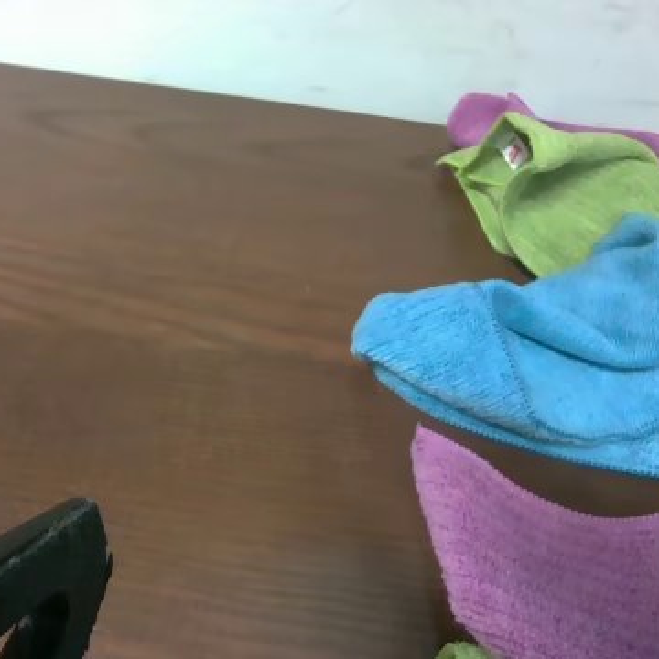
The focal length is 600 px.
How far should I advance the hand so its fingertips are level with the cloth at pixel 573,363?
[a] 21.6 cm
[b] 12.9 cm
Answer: a
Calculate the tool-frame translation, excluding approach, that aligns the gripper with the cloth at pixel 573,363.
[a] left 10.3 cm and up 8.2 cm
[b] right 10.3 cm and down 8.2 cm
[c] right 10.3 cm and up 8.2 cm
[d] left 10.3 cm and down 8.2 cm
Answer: b
